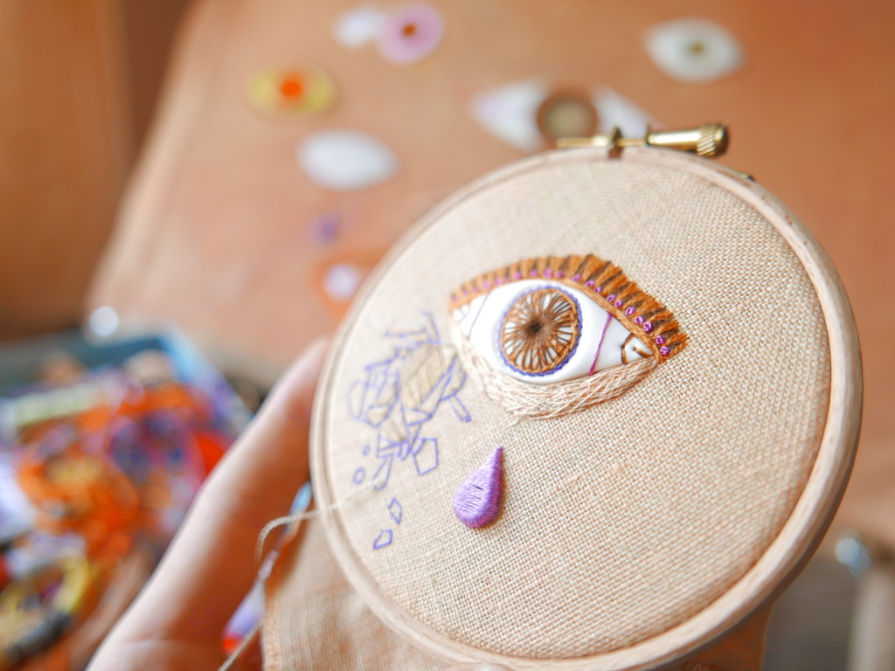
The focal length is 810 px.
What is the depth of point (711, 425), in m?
0.16
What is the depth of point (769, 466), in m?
0.15
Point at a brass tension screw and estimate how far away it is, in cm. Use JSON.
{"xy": [669, 140], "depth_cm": 19.8}
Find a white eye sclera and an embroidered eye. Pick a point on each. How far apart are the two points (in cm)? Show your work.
White eye sclera: at (547, 333), depth ≈ 17.7 cm
Embroidered eye: at (561, 332), depth ≈ 17.6 cm
Gap in the image plane ≈ 0.3 cm
Depth gap = 17.7 - 17.6 = 0.1 cm
Total distance = √(gap in the image plane² + depth gap²) = √(0.3² + 0.1²) = 0.3 cm
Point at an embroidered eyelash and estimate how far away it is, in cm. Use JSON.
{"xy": [598, 290], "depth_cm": 17.7}
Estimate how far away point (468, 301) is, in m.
0.20
